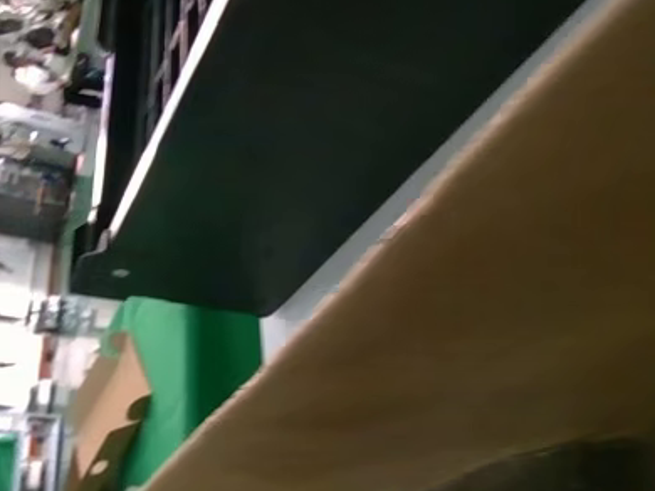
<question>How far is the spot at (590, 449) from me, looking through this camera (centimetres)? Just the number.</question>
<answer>22.5</answer>
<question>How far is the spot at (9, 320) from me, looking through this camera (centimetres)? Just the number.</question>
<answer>545.5</answer>
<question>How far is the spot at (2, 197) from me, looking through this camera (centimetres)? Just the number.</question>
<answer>587.2</answer>
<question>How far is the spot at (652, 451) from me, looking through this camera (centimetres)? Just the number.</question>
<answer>22.3</answer>
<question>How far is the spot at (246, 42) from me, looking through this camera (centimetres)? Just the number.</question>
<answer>31.2</answer>
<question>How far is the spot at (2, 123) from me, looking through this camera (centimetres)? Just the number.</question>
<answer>592.7</answer>
